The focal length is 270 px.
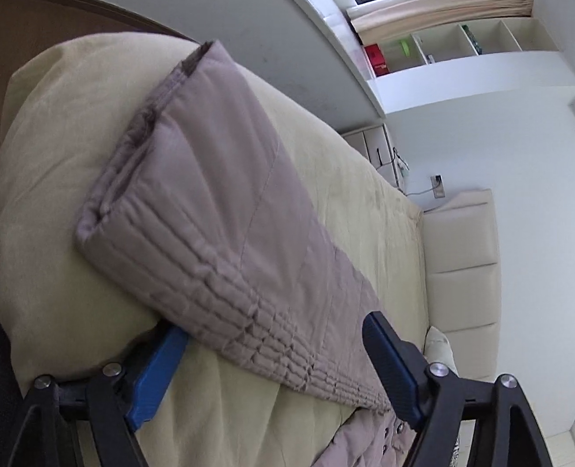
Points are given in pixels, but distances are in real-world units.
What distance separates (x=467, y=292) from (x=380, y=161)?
1.11m

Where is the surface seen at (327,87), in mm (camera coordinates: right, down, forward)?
(219, -784, 1297)

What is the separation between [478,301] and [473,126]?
4.176 feet

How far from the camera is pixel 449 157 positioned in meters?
1.75

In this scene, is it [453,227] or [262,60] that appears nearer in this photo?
[262,60]

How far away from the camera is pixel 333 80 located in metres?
1.24

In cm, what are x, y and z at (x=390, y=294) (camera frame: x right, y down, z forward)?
(24.2, 14.2, 59.3)

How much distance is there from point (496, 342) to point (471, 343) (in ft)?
0.70

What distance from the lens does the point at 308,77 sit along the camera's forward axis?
1192mm

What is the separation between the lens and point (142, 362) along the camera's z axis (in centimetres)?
7.1

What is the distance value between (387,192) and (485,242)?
1379mm

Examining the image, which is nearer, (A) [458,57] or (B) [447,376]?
(B) [447,376]

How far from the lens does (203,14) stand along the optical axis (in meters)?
0.70

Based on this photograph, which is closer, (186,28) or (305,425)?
(305,425)

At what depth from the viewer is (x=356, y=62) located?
1.20m

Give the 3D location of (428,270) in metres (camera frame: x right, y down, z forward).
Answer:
(1.004, 0.255, 1.734)

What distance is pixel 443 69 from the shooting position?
1465mm

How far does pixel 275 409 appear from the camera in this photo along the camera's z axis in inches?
6.82

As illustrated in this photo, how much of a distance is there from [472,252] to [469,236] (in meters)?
0.11

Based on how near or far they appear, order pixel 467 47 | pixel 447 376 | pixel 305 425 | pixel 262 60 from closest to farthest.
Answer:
pixel 447 376 → pixel 305 425 → pixel 262 60 → pixel 467 47

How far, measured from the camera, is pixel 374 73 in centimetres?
176.5

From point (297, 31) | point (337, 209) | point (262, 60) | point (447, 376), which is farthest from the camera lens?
point (262, 60)

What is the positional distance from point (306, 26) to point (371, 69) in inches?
45.20
